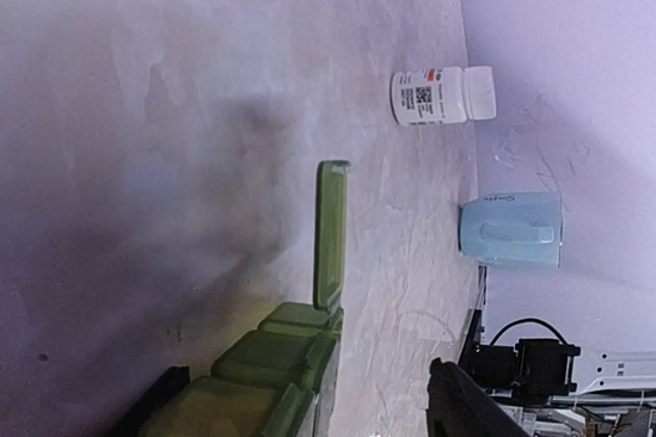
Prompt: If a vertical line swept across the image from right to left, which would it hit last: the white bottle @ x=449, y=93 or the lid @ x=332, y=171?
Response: The lid.

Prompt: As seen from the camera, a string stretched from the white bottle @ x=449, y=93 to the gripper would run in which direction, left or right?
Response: Left.

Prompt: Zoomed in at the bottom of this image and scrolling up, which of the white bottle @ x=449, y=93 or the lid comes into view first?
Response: The lid.

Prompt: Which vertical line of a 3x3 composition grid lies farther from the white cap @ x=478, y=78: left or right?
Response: Left.

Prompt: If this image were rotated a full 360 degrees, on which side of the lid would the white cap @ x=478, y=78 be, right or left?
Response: Right.

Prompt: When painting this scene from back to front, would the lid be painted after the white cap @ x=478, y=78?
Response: Yes.

